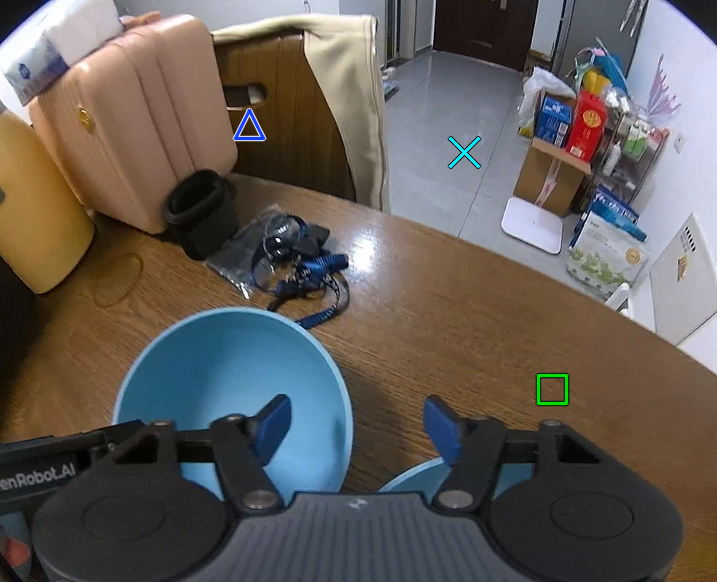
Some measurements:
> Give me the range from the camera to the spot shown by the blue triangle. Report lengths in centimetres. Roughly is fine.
47 cm
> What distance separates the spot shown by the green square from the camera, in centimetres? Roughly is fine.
24 cm
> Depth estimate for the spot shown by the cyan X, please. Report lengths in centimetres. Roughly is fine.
177 cm
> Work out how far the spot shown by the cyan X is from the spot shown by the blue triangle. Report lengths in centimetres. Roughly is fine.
170 cm
